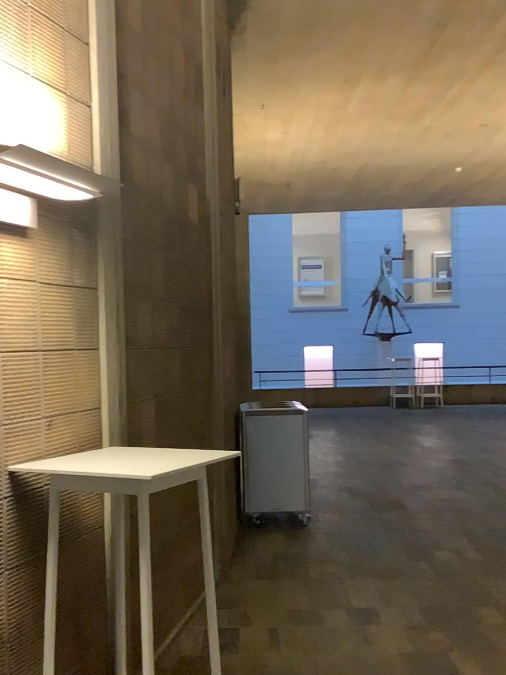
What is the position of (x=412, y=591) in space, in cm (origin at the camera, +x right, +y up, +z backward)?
(97, -155, -499)

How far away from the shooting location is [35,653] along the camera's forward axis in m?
2.91

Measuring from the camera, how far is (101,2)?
3.51 metres

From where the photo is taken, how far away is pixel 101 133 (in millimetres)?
3455

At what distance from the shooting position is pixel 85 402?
3.39 metres

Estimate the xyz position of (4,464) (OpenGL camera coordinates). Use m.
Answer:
(-0.86, -0.44, -2.78)

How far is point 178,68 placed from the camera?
4.75 meters

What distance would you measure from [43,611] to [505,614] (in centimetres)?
282

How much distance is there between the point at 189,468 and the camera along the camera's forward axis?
2870 millimetres

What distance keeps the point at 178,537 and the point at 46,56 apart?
99.3 inches

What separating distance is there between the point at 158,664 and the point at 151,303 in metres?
1.78

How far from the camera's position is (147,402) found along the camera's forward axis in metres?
4.16

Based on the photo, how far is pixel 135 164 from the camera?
13.6ft

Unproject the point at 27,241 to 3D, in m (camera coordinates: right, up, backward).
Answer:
(-0.82, 0.35, -2.95)

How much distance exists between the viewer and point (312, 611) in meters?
4.67
